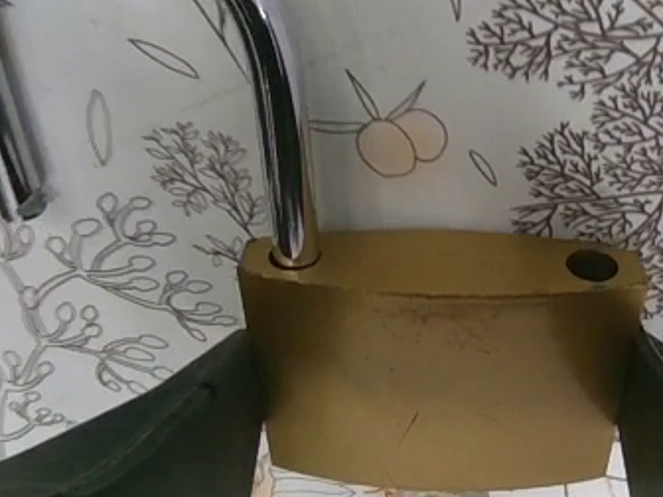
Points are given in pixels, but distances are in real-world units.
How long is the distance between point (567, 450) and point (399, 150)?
0.211 ft

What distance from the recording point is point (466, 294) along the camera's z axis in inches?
4.75

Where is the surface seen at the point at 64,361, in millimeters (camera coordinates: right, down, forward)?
(-55, 24, 172)

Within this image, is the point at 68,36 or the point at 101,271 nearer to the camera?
the point at 68,36

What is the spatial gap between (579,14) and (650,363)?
2.15 inches

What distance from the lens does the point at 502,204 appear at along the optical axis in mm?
129

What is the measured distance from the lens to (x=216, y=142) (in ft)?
0.431

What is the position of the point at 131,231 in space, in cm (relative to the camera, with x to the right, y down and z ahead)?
(-3.5, -0.3, 14.6)

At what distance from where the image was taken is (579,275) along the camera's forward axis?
12.7cm

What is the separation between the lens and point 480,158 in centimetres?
12.4

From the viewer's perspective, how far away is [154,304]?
0.515 feet

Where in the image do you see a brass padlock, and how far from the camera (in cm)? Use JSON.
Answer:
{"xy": [442, 361], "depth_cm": 12.8}

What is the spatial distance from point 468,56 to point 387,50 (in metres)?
0.012

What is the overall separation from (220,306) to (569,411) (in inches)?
2.71

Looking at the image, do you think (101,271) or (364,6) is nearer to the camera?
(364,6)

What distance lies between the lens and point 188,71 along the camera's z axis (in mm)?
124

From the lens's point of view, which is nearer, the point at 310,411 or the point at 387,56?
the point at 387,56

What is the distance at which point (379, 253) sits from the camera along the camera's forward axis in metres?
0.130
